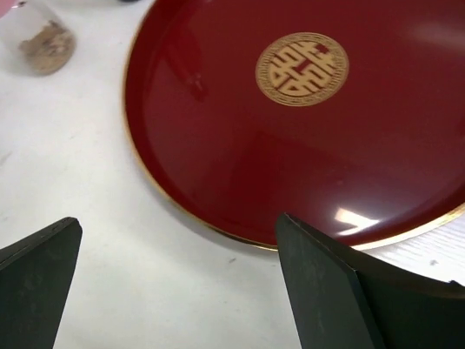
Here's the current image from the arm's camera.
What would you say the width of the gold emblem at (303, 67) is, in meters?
Something like 0.071 meters.

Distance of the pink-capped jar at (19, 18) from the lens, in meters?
The pink-capped jar at (19, 18) sits about 0.316 meters away.

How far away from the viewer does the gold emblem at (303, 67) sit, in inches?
The camera is 10.9 inches from the gold emblem at (303, 67).

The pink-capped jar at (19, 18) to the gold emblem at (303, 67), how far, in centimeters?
approx 26.1 centimeters

